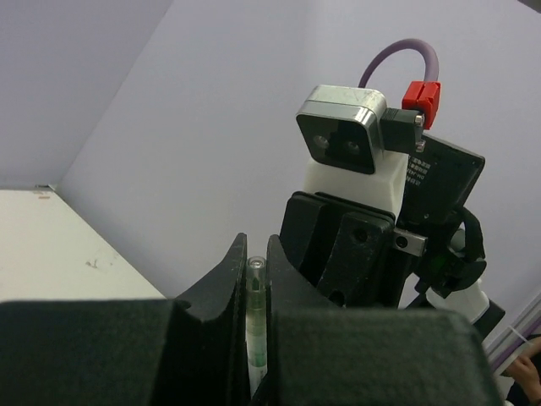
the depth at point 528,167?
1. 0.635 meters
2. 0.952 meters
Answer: 1. 0.635 meters
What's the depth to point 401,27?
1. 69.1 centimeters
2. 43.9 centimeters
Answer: 1. 69.1 centimeters
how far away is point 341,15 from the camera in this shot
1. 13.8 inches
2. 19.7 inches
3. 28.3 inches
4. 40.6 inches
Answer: 3. 28.3 inches
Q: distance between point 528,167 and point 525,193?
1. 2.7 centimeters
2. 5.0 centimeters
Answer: 2. 5.0 centimeters
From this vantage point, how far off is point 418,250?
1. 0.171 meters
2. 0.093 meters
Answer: 1. 0.171 meters
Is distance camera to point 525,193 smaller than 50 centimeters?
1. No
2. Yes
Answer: 1. No
